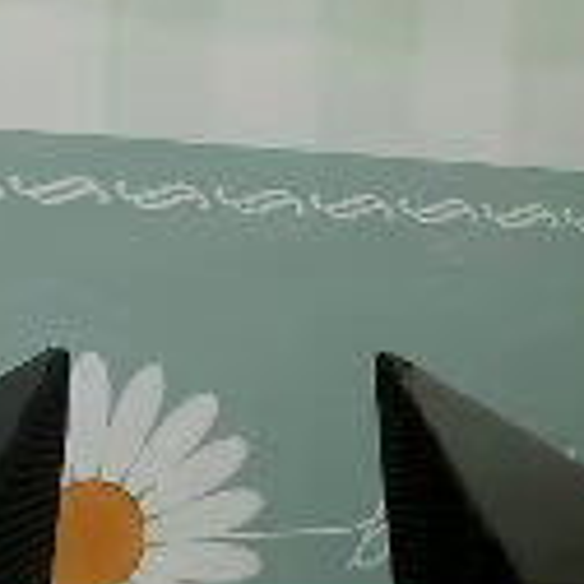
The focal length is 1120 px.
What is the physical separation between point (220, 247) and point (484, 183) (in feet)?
0.344

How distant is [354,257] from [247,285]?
0.134 ft

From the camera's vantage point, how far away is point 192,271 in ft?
1.225

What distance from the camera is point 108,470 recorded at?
1.195 feet

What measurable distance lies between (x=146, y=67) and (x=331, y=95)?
67mm

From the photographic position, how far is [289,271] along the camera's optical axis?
15.20 inches

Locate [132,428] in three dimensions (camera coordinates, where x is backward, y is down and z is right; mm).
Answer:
(-367, 45, -52)

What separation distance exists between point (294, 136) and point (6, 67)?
0.328ft

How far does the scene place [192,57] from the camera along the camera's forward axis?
14.57 inches

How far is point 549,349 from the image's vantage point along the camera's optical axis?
42.5 centimetres

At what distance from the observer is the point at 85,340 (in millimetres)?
361

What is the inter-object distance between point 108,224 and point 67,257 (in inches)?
0.68

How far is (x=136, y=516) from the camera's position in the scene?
368 mm

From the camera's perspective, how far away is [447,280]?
408 mm

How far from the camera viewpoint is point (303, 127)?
38.6 centimetres

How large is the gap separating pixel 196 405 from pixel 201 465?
2.0cm

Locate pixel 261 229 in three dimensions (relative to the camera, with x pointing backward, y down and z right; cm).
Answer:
(-38.2, -2.1, -1.0)

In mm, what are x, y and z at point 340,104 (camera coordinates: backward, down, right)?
(-390, -66, 17)
